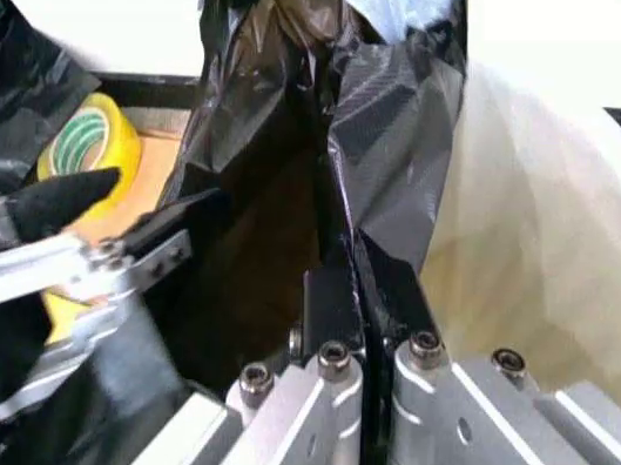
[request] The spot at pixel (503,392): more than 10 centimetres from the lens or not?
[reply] No
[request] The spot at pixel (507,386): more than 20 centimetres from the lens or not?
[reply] No
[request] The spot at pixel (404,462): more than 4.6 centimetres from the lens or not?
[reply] Yes
